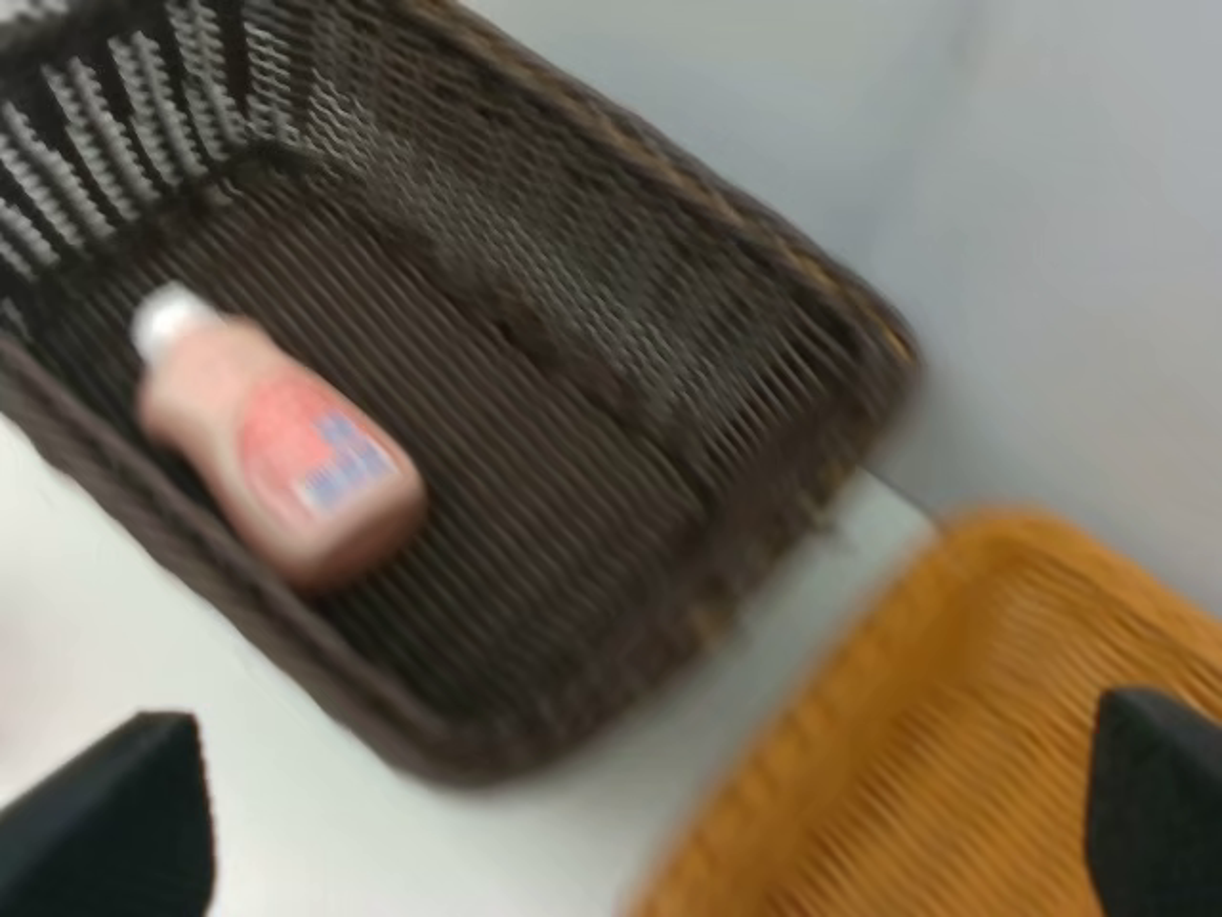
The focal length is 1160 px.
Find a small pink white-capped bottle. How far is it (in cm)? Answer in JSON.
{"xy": [275, 447], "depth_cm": 37.3}
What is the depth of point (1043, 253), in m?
0.33
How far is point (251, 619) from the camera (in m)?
0.29
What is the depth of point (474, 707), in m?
0.38
